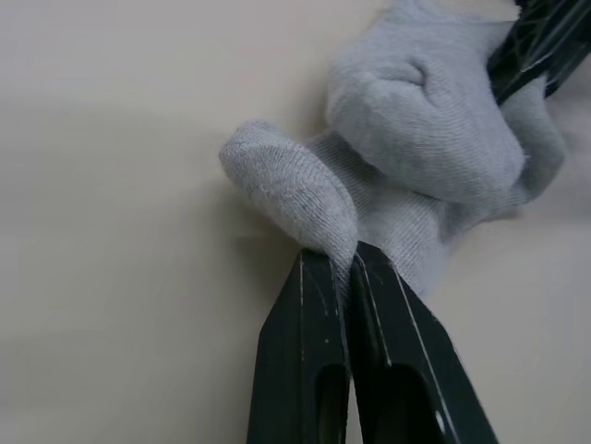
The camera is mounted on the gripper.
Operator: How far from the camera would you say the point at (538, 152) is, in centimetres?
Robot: 13.4 cm
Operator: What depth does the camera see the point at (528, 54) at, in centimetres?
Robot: 12.8 cm
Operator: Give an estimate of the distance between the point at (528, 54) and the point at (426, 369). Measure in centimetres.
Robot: 12.6 cm
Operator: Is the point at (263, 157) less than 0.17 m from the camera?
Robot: Yes
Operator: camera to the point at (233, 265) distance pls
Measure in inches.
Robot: 4.0 in
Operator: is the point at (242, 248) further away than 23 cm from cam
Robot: No
